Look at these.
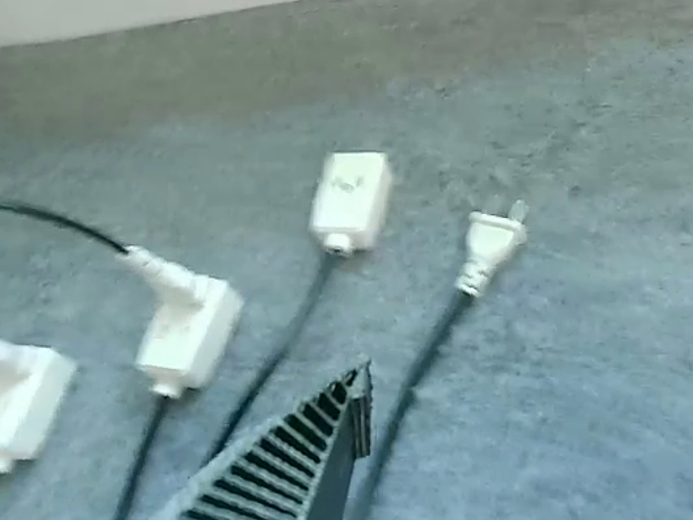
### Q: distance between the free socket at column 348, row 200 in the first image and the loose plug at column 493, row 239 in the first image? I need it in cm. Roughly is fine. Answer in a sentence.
In the real scene, the free socket at column 348, row 200 in the first image and the loose plug at column 493, row 239 in the first image are separated by 7 cm, point to point.

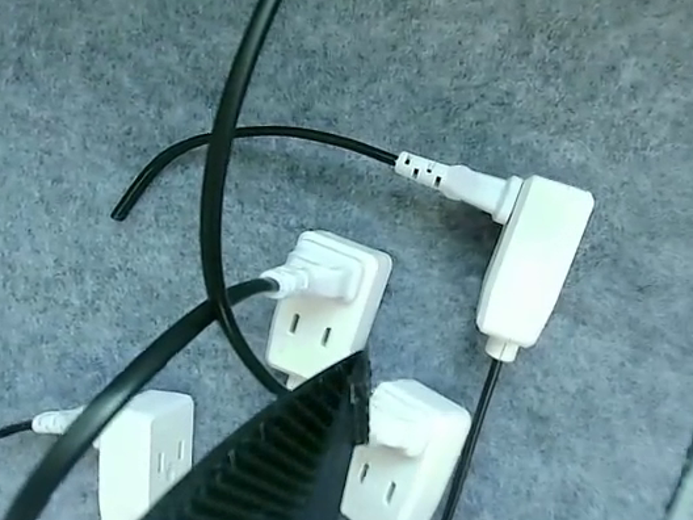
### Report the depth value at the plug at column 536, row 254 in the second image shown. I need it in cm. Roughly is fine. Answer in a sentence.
As far as I can tell, the plug at column 536, row 254 in the second image shown is 17 cm from the camera.

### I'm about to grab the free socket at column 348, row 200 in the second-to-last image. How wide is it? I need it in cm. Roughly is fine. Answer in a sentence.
To grasp the free socket at column 348, row 200 in the second-to-last image, the gripper must open about 3 cm.

